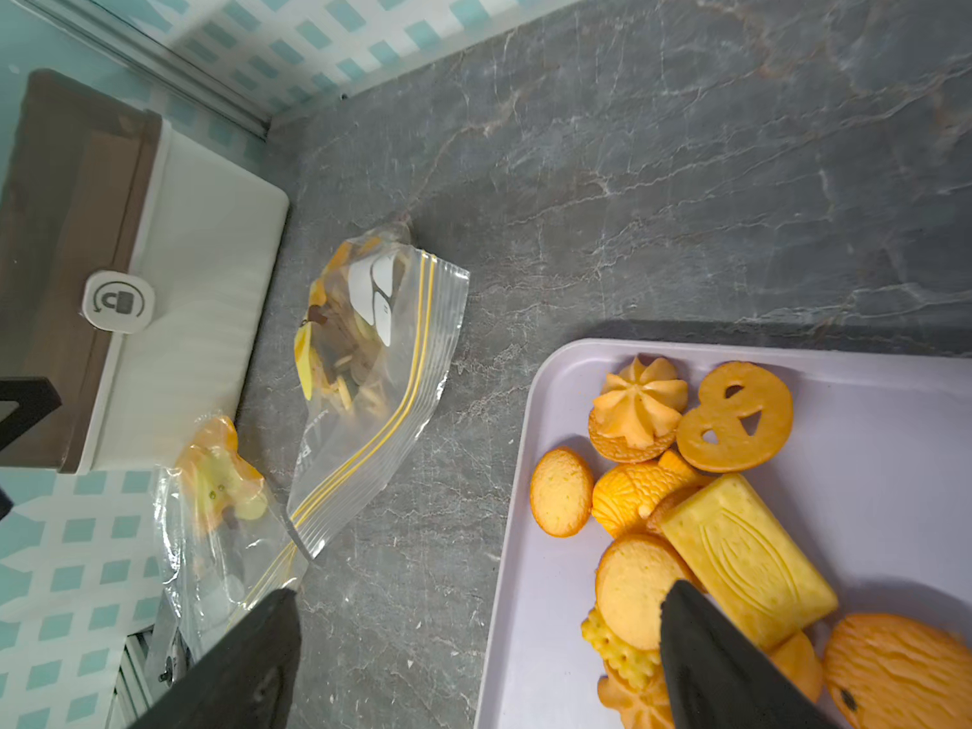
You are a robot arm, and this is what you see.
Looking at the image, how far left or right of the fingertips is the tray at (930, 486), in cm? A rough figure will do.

Right: 16cm

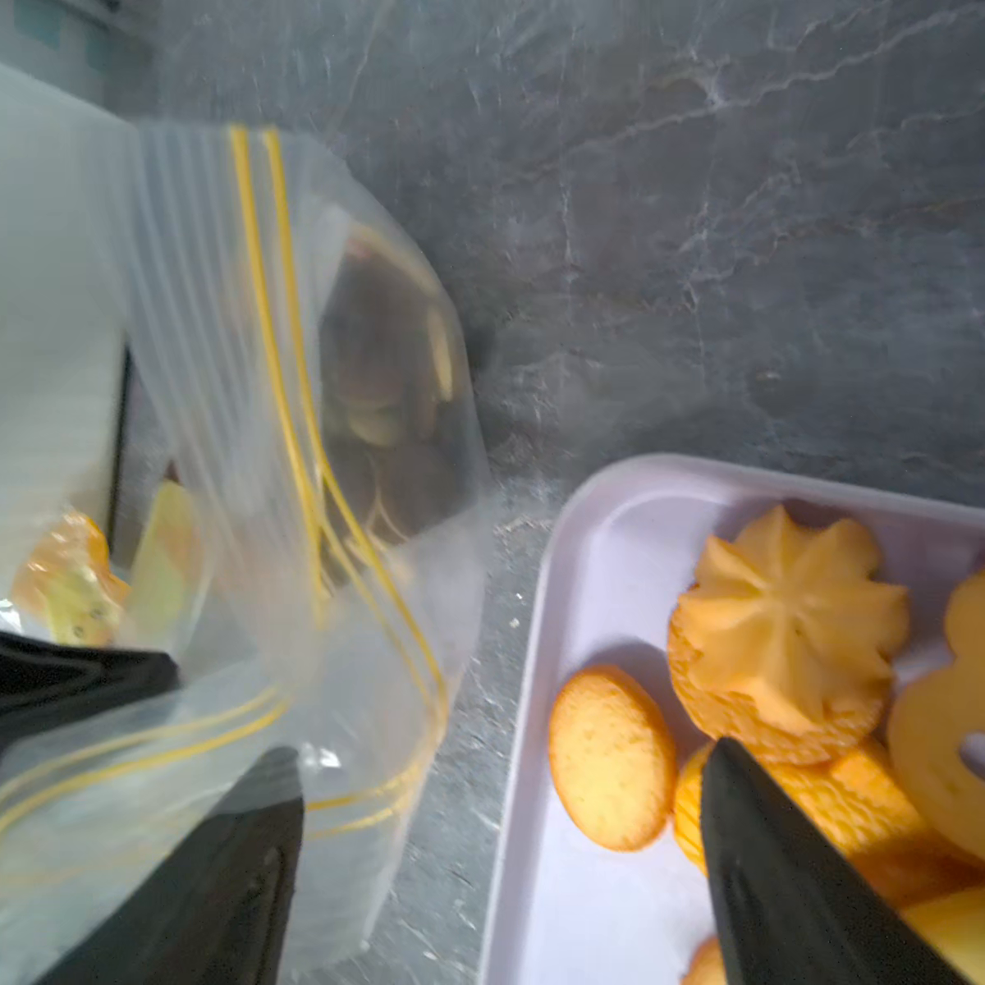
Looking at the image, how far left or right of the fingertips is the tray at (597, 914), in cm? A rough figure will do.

Right: 3cm

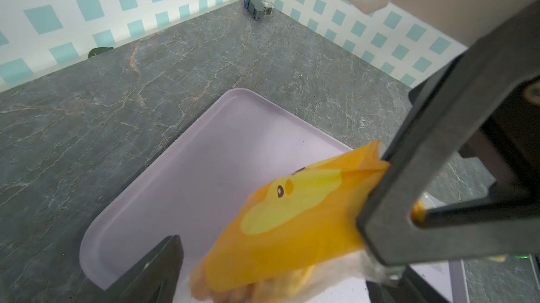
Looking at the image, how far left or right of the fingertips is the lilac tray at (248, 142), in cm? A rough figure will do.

Left: 3cm

